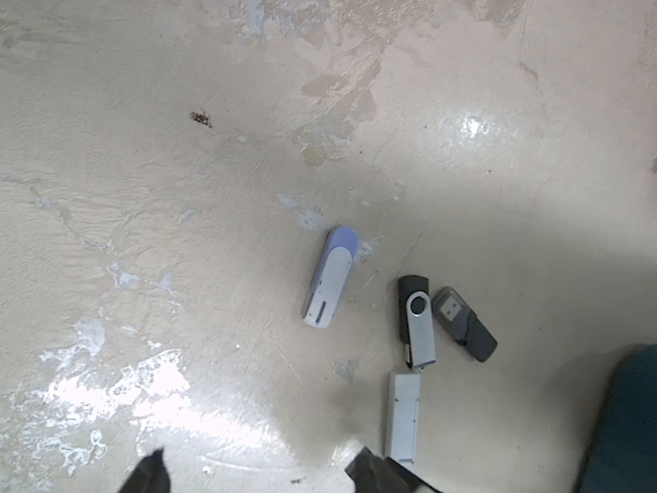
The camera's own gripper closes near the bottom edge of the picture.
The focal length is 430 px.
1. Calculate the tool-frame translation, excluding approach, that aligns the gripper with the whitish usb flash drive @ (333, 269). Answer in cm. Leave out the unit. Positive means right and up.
3.7, -4.4
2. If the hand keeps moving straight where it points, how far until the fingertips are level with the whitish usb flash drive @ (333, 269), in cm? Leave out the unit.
16.0
